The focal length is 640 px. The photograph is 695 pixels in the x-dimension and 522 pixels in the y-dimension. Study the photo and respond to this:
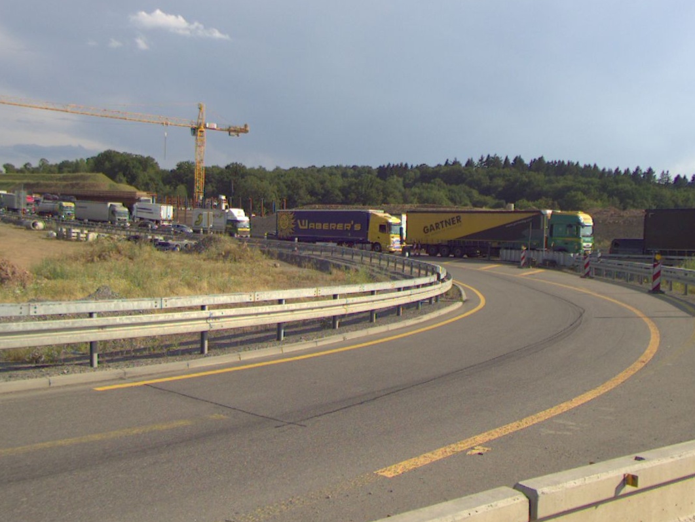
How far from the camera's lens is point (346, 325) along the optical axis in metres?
13.1

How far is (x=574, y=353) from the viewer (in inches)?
417

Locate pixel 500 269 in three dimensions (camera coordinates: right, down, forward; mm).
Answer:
(8838, 505, 38690)

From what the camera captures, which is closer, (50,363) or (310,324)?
(50,363)

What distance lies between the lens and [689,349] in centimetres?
1108

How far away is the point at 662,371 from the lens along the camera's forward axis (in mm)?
9064

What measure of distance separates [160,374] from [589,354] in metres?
6.62

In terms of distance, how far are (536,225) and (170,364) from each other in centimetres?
4119

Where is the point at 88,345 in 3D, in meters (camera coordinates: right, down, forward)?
(-3.65, 1.14, 8.79)

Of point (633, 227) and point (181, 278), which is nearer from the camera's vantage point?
point (181, 278)

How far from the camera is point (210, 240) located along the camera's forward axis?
5921cm

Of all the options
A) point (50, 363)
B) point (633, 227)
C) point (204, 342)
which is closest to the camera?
point (50, 363)

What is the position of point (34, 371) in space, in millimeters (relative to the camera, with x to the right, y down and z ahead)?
(-3902, 1319, 7724)

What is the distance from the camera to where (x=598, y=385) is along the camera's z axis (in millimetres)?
7953

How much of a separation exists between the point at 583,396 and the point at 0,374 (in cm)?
678

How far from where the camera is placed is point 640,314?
16988 millimetres

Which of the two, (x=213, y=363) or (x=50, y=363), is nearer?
(x=50, y=363)

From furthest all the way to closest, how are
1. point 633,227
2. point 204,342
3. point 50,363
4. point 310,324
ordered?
point 633,227, point 310,324, point 204,342, point 50,363

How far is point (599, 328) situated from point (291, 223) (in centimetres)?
5893

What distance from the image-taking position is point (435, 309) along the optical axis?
17924 mm

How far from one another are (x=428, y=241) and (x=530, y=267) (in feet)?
62.1

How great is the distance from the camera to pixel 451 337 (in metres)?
12.5

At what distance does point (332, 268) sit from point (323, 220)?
98.0 ft
